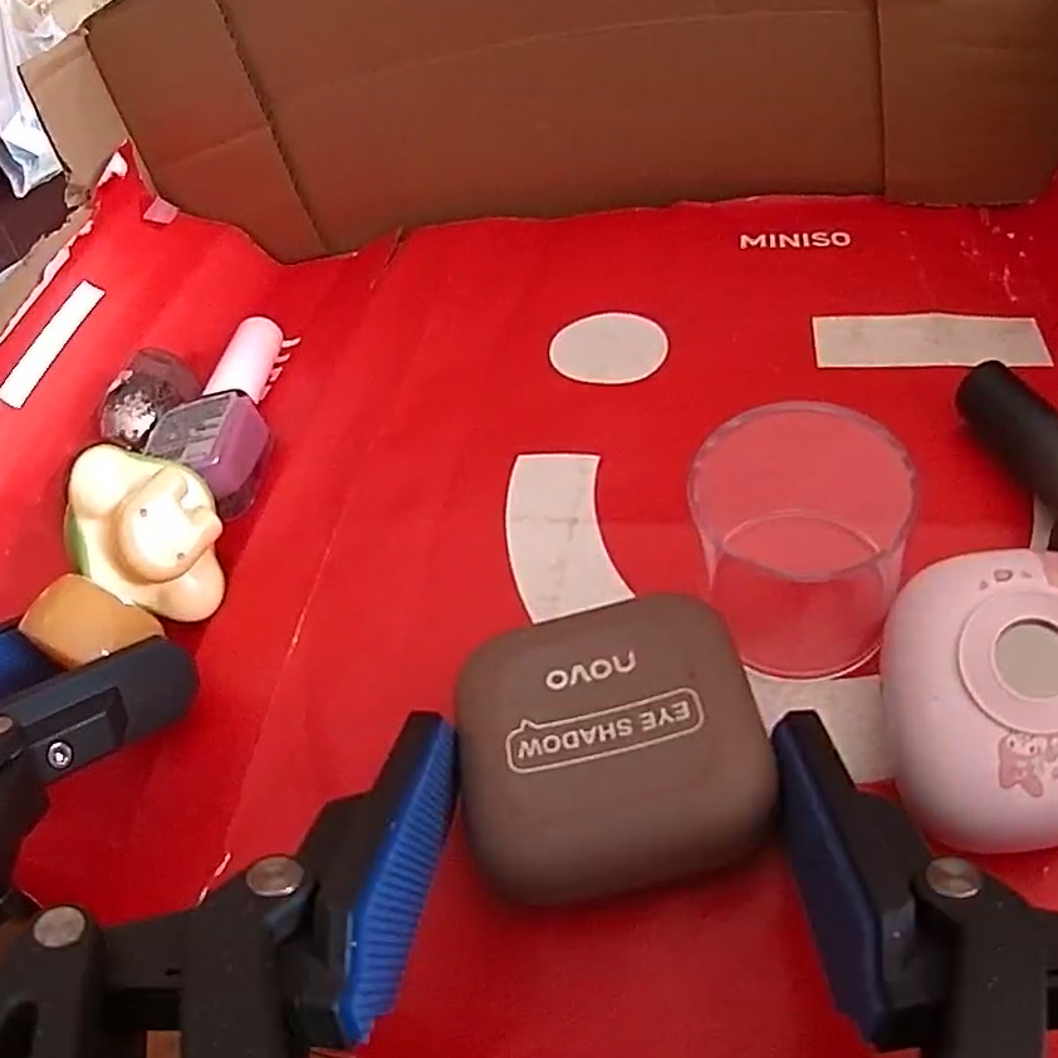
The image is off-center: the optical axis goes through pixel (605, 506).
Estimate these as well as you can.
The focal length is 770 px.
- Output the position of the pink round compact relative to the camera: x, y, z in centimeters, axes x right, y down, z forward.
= [6.0, 2.5, 9.9]
